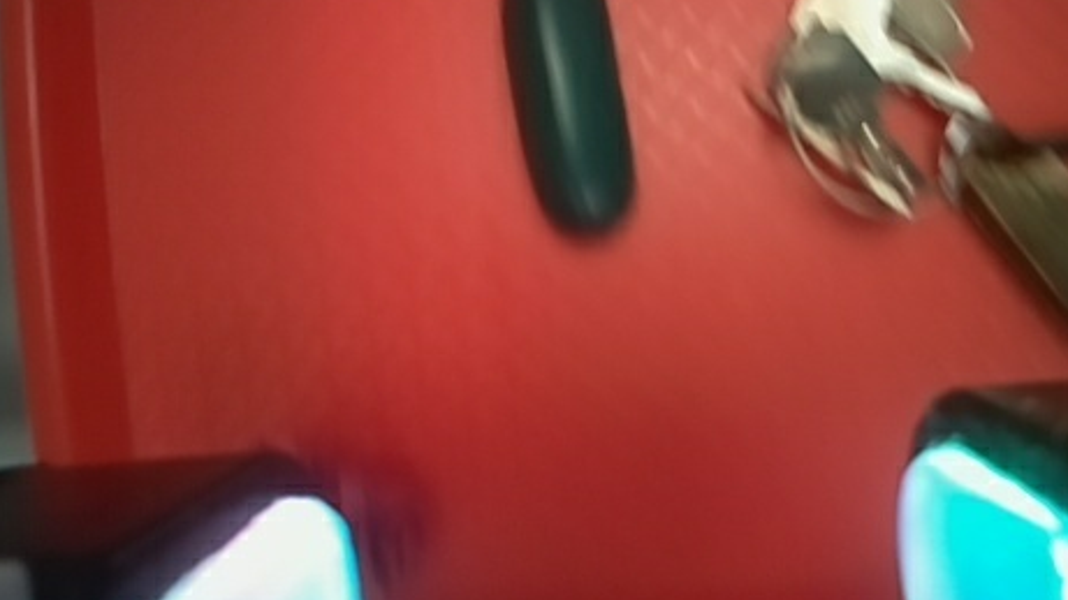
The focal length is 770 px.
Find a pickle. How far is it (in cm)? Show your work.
Position in the image: (564, 79)
Opposite edges: (513, 93), (618, 76)
Span in the image = √((618 - 513)² + (93 - 76)²) = 106 px
Physical span ≈ 2.5 cm
Depth = focal length × physical span / span in the image = 770 × 2.5 / 106 = 18.2 cm
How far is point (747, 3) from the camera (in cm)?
19.4
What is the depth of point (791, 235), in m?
0.20
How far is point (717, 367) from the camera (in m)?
0.20
